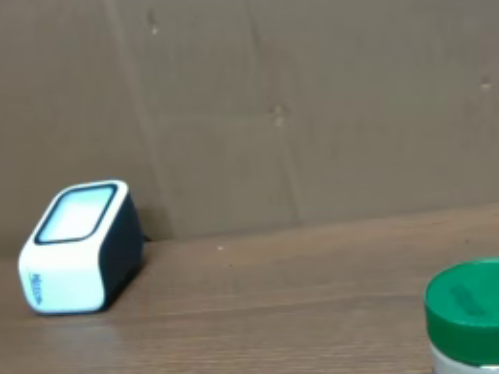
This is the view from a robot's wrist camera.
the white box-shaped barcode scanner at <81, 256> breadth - 0.12 m
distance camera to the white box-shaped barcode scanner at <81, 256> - 0.57 m
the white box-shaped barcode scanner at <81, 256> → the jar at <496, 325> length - 0.39 m
